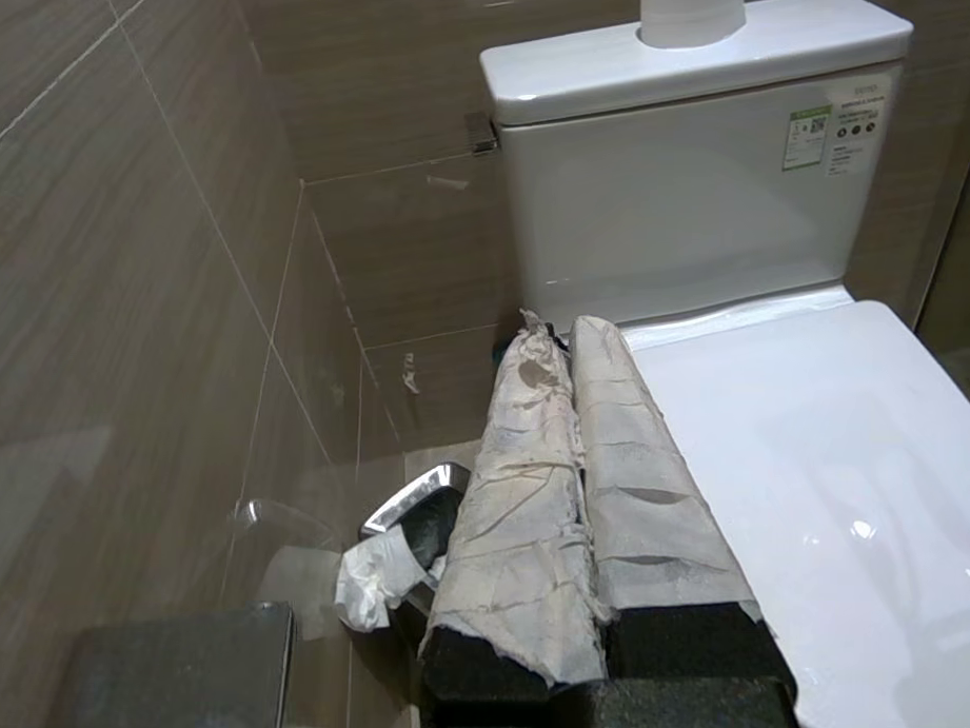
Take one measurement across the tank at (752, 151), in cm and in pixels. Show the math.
Real size ≈ 40.5 cm
Edge pixels: (510, 195), (886, 127)
Size in pixels = √((886 − 510)² + (195 − 127)²) = 382 px
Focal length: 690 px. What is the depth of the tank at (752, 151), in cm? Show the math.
Distance = focal length × real size / size in pixels = 690 × 40.5 / 382 = 73.2 cm
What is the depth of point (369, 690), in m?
0.80
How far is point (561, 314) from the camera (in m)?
0.83
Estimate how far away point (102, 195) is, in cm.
42.0
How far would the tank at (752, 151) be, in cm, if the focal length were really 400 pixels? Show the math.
Distance = focal length × real size / size in pixels = 400 × 40.5 / 382 = 42.4 cm
